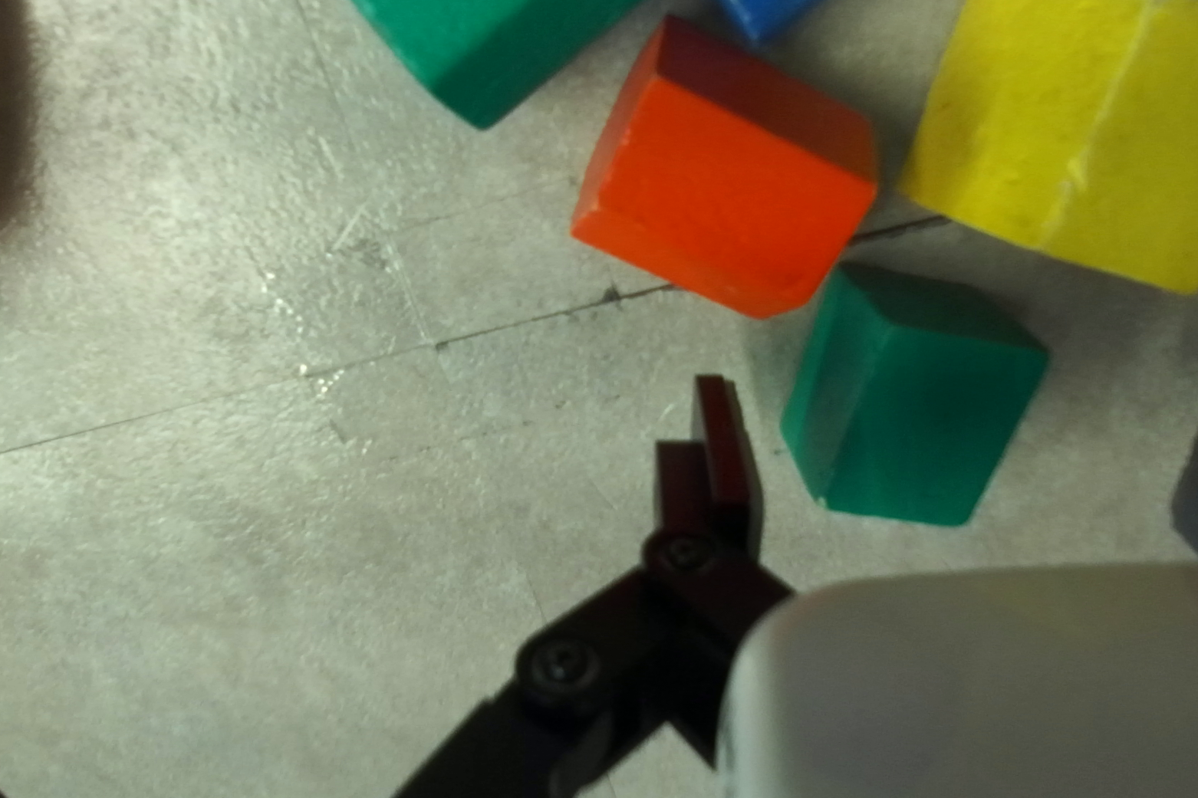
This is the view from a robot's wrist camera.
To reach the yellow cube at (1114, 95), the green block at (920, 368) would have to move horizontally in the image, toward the right.
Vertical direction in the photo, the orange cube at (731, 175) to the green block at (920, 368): down.
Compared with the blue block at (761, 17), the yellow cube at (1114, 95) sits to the right in the photo.
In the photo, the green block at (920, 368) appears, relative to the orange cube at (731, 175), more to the right.
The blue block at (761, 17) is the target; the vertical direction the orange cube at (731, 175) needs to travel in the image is up.
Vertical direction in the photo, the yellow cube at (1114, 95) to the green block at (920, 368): down.
